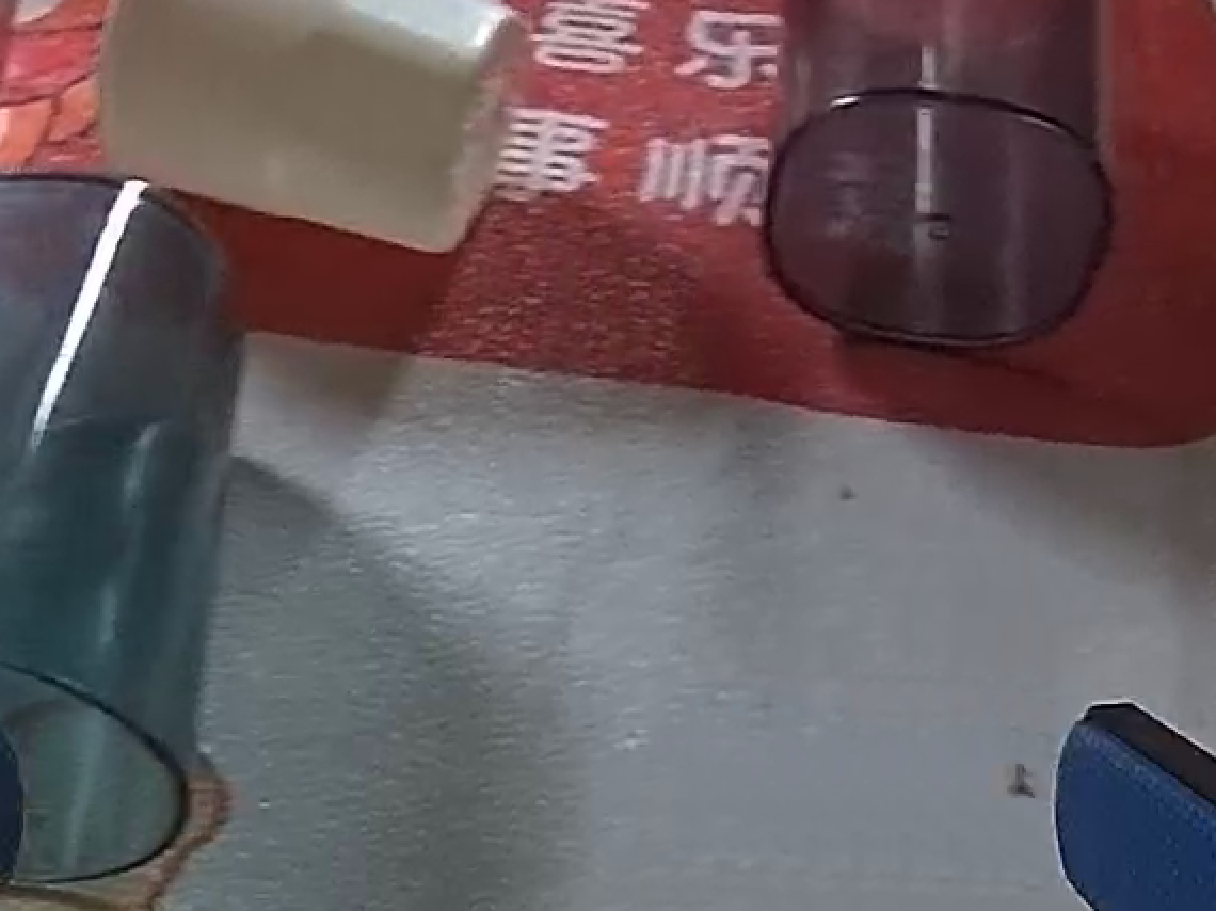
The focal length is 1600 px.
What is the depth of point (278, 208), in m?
0.296
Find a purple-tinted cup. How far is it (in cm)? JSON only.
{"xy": [939, 195], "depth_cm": 26.7}
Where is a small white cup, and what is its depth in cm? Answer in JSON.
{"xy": [289, 71], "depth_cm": 27.9}
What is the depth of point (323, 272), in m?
0.309
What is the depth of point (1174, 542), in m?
0.263
